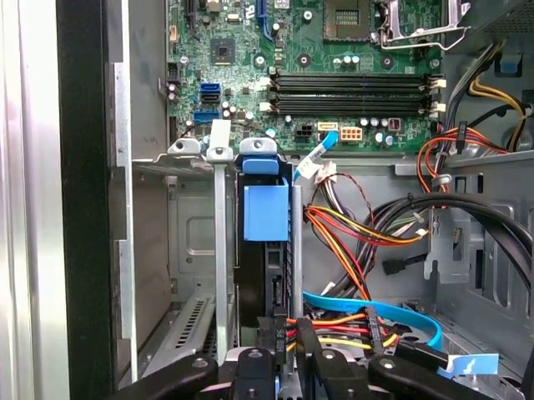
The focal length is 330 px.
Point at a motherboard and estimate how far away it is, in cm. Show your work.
Pixel: (295, 70)
Edges: (167, 76), (432, 76)
Apparent span = 432 - 167 = 265 px
Physical span ≈ 23.0 cm
Distance from the camera = focal length × physical span / apparent span = 330 × 23.0 / 265 = 28.6 cm
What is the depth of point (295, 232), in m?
0.17
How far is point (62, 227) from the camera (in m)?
0.14
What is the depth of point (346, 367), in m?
0.10
